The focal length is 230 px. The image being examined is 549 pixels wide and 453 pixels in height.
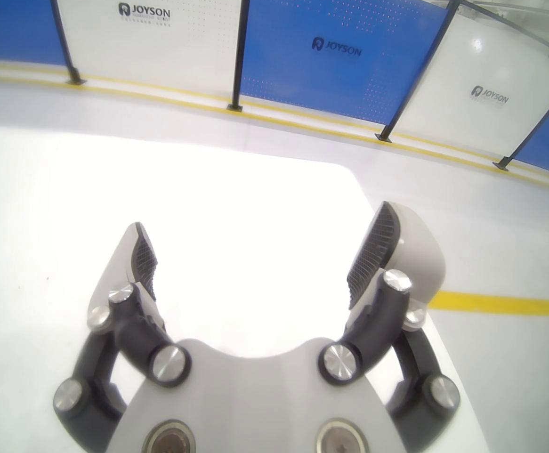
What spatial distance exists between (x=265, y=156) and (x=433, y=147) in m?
2.518

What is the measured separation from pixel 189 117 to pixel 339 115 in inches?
52.79

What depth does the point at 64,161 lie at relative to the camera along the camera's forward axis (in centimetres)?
30.4

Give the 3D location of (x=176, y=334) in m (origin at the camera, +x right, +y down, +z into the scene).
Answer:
(-0.086, 0.095, 0.196)

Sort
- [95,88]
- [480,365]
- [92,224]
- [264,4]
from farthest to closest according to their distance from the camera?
[95,88] → [264,4] → [480,365] → [92,224]

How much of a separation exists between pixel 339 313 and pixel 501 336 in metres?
1.410

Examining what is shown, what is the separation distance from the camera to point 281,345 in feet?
0.685

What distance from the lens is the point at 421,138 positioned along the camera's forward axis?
2213 millimetres

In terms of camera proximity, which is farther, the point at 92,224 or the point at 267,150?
the point at 267,150

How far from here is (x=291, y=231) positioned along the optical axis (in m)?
0.302

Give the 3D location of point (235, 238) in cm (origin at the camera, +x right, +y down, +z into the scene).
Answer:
(-5.0, 1.5, 27.8)

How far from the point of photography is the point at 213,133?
1640mm

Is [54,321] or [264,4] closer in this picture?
[54,321]

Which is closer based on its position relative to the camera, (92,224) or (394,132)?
(92,224)

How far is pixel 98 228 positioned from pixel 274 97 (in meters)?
2.063

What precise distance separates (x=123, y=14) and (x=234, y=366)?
2434 mm

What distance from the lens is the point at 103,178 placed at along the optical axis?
297 millimetres

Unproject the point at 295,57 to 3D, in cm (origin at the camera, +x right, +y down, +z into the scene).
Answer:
(16.9, -133.8, 169.7)

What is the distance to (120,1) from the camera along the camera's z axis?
1389 millimetres

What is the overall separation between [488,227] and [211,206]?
6.931 feet

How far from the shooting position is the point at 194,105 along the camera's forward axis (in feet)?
6.087

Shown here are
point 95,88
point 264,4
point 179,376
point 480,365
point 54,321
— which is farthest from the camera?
point 95,88

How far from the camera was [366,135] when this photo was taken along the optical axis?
2.155m
